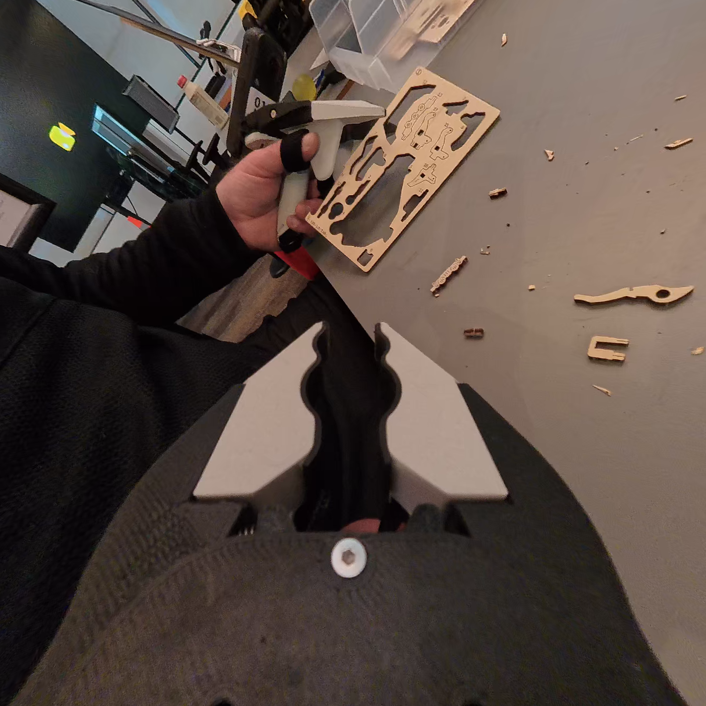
- Estimate the camera's range to the spot at 250,310. Report lengths in millimetres. Digits only.
= 1989
- What's the length of the vector from the spot at 169,23 to the spot at 433,241 (millimetres)? Digits only.
= 5114
- Depth to the spot at 169,23, please. Report lengths in millimetres. Digits only.
= 3271
- How far off is the spot at 75,350 from whoever took this picture (millimetres)? Digits only.
= 206
